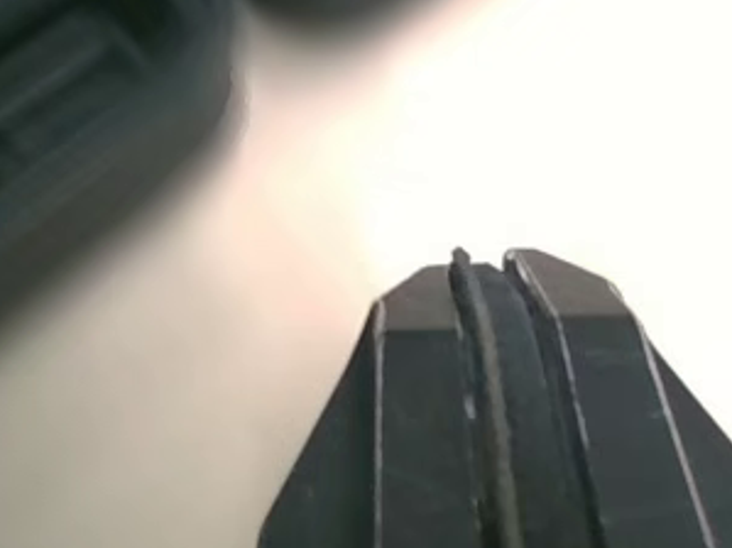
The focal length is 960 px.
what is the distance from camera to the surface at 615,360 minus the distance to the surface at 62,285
-7.3 cm.

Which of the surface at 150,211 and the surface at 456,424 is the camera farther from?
The surface at 150,211.

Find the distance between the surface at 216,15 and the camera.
13.9 cm.

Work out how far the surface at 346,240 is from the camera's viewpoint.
14.7 cm.

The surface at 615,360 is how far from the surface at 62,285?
9.6 cm.

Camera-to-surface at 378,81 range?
15.9 cm.

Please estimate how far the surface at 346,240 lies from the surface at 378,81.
3.0 cm.

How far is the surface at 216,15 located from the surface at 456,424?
9.1 cm.

